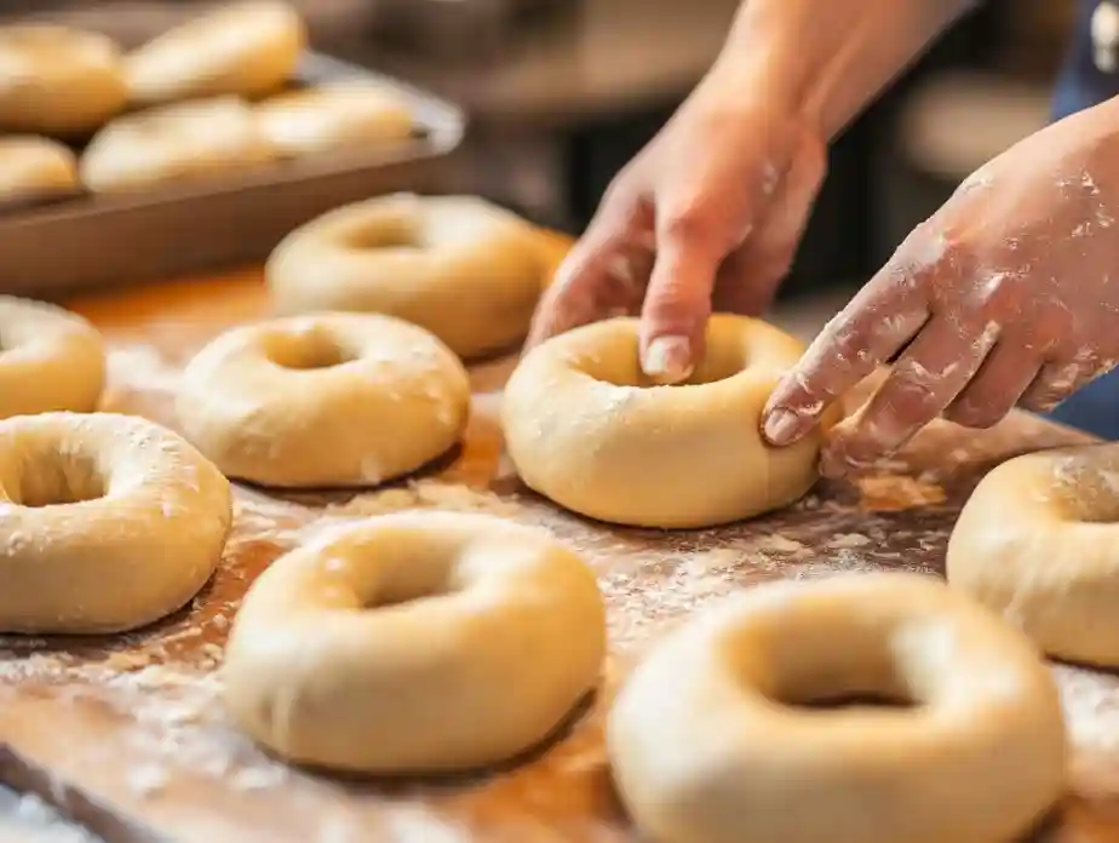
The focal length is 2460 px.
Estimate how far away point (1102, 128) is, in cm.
72.9
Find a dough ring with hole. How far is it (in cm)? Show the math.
Location: (417, 643)
Edges: (224, 672), (602, 618)
Size in pixels = √((602 − 224)² + (672 − 618)²) = 382 px
Physical size ≈ 10.3 cm
Distance = focal length × physical size ÷ size in pixels = 2460 × 10.3 ÷ 382 = 66.3 cm
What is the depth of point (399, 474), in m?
0.817
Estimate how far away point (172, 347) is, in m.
0.924
